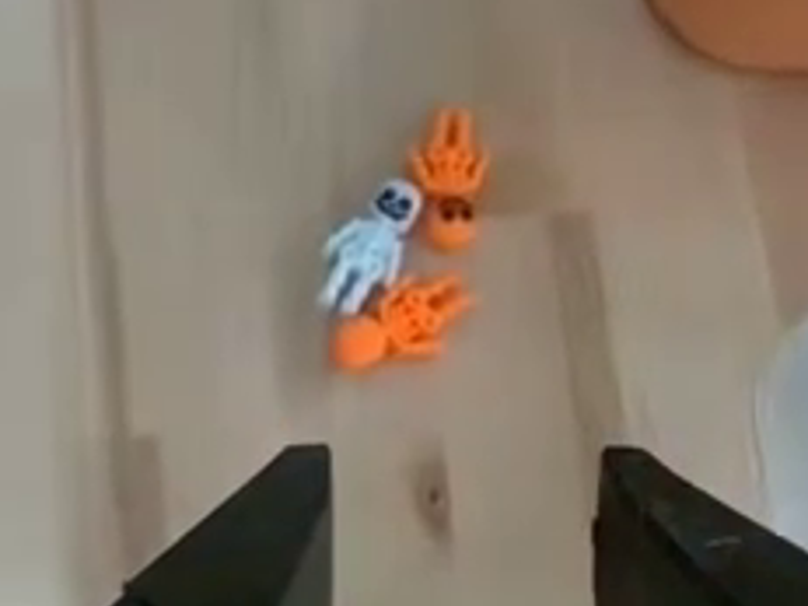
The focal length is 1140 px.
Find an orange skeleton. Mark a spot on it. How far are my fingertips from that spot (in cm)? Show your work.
Where the fingertips would meet: at (484, 514), depth: about 10.9 cm
Orange skeleton: at (421, 306), depth: about 26.2 cm
Ahead = object depth - fingertip depth = 26.2 - 10.9 = 15.3 cm
Right of the fingertips: about 0.0 cm
Down from the fingertips: about -2.2 cm
Straight-line distance = sqrt(ahead^2 + right^2 + down^2) = sqrt(15.3^2 + 0.0^2 + (-2.2)^2) = 15.5 cm
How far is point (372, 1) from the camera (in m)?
0.29
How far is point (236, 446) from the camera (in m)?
0.26
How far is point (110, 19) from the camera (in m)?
0.28
